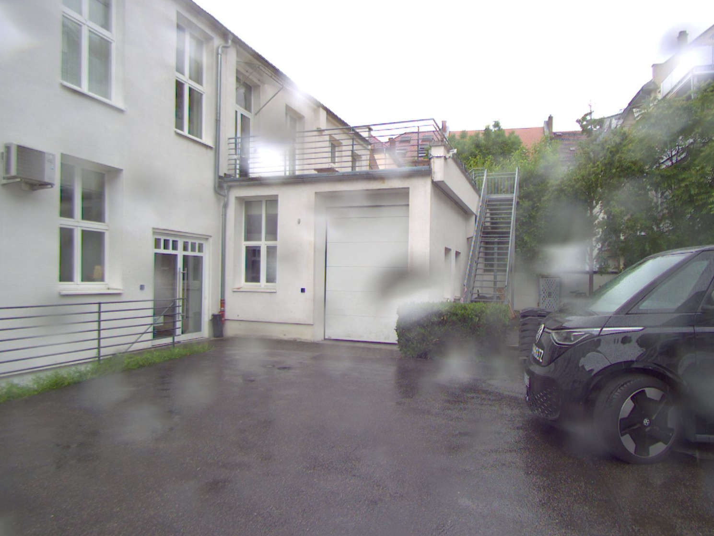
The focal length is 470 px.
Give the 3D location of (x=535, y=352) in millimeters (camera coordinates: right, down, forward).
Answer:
(1821, 831, 4743)

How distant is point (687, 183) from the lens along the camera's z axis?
45.4 ft

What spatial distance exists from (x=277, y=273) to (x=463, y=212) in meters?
7.11

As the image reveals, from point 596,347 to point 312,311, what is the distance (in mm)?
8627

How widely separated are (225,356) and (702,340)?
1103cm

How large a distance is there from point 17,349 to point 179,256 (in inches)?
168

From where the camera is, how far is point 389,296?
38.9 ft

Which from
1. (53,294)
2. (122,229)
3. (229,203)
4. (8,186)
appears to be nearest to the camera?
(8,186)

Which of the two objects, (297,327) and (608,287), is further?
(297,327)

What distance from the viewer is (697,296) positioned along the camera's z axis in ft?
13.0

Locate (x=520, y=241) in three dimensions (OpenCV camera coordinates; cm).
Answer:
(701, -110, 2010)

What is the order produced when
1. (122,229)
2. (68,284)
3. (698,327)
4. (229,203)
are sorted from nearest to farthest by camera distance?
(698,327) → (68,284) → (122,229) → (229,203)

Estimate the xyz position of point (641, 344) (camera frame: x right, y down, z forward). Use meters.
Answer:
(2.42, 0.63, 3.93)

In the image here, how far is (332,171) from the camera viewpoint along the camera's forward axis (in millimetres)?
11849

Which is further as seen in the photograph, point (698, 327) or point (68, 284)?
point (68, 284)

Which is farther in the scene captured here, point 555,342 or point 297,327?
point 297,327

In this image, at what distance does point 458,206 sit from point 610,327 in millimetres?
11257

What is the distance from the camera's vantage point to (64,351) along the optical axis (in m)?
8.77

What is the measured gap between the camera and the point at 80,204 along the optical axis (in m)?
11.1

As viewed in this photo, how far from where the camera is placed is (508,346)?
10102 mm

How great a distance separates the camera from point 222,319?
1281 cm

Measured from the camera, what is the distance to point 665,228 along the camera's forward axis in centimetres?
1539

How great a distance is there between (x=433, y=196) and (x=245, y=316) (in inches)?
226
